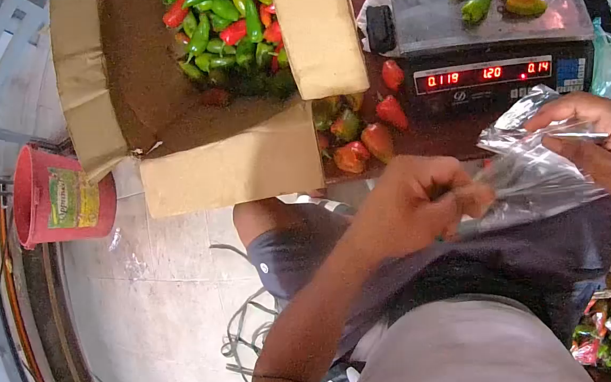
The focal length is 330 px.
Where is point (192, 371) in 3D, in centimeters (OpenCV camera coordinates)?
(-60.5, 84.9, 134.6)

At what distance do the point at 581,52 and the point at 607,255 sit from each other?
350 millimetres

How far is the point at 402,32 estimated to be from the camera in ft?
1.50

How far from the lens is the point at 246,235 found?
591mm

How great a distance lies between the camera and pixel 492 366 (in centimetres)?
23.7

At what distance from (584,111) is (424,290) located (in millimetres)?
345

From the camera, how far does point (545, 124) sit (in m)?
0.20

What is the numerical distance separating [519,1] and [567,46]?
11.7 centimetres

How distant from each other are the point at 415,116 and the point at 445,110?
0.05m

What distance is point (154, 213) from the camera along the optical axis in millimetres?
483

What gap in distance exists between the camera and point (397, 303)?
1.503 feet

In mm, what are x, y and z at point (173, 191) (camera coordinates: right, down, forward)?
(-195, 3, 452)

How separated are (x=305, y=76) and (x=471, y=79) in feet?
0.97

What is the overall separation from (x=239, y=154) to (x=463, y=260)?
338mm

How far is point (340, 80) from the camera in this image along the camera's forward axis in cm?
32.3

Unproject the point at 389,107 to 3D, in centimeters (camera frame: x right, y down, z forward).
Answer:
(14.2, -14.6, 54.0)

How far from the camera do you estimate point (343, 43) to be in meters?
0.30

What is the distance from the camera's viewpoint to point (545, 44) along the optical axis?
380 mm
